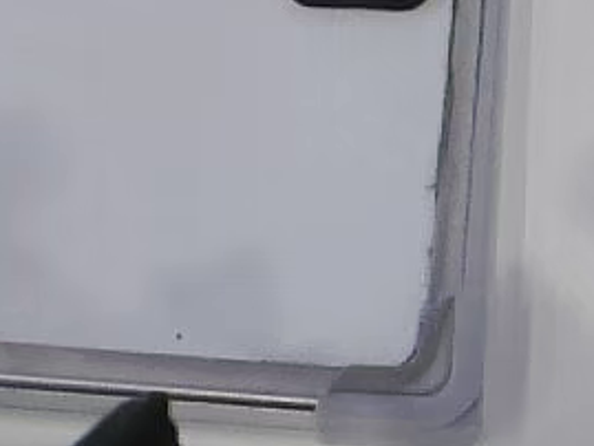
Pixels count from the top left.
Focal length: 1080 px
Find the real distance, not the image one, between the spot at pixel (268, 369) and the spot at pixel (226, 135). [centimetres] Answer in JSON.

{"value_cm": 9.5}

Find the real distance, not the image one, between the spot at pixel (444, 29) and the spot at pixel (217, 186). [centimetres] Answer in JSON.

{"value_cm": 10.6}

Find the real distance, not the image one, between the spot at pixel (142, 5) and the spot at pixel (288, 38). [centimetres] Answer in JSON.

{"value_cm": 5.9}

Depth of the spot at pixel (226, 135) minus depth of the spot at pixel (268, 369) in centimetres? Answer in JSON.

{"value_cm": 5.5}

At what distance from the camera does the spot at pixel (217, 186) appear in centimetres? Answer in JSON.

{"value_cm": 37.9}

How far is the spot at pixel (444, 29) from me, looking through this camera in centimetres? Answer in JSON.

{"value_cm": 40.7}

